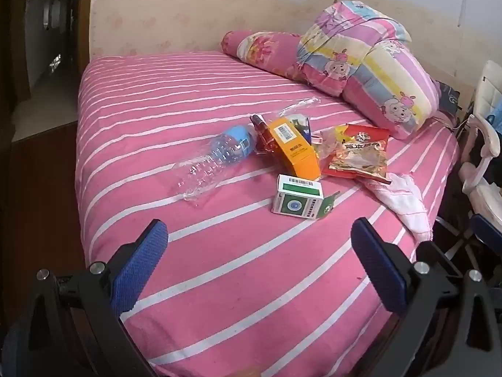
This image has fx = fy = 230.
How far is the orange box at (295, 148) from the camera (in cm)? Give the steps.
True size ≈ 4.3 cm
Endpoints: (283, 155), (307, 142)
Size in the image = √((307 - 283)² + (155 - 142)²) = 27 px
Distance from the camera = focal length · true size / size in the image = 230 · 4.3 / 27 = 36.6 cm
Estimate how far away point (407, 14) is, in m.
1.257
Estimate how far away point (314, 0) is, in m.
1.845
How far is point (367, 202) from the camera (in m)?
0.364
